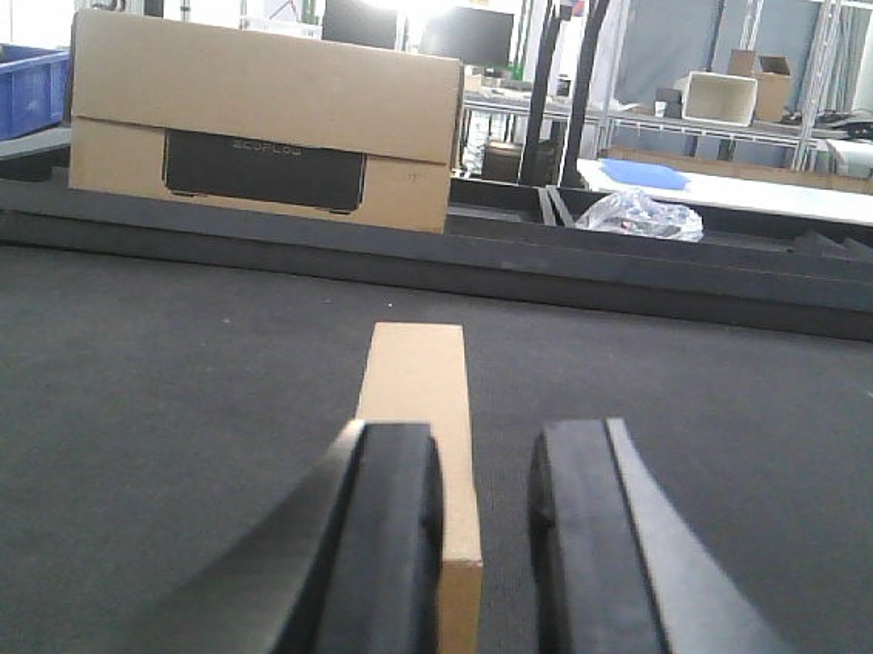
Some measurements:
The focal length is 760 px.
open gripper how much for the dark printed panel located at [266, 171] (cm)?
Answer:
The dark printed panel located at [266, 171]: about 7.4 cm.
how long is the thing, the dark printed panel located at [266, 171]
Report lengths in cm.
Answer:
Roughly 24.9 cm at its longest.
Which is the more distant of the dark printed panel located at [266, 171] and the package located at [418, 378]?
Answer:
The dark printed panel is farther.
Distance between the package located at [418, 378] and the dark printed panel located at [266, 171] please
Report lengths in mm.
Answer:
Roughly 667 mm.
